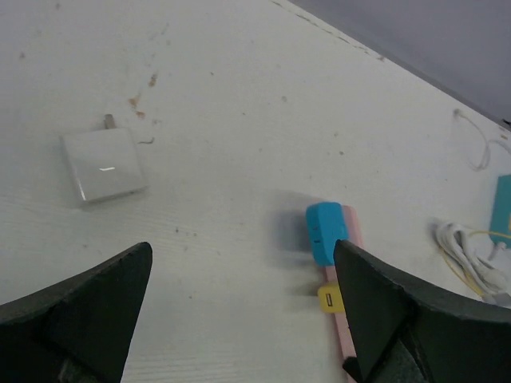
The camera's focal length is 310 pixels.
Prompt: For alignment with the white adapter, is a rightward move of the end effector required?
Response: Nope

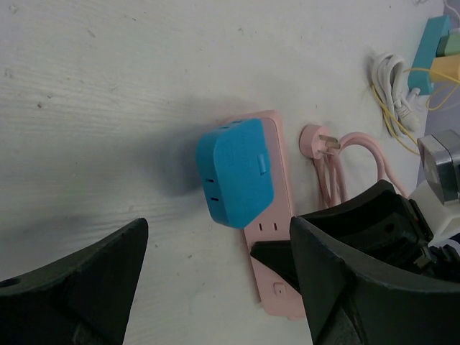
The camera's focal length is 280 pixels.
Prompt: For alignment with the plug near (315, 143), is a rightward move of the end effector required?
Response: Yep

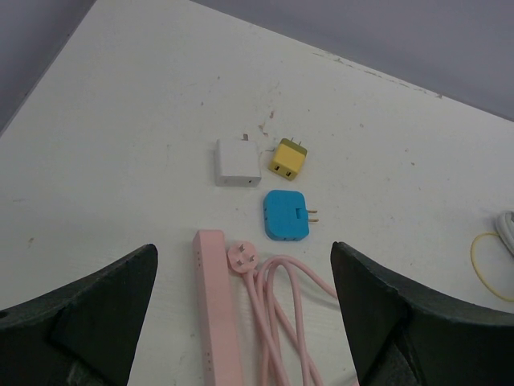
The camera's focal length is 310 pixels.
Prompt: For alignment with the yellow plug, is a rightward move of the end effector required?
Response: Yep

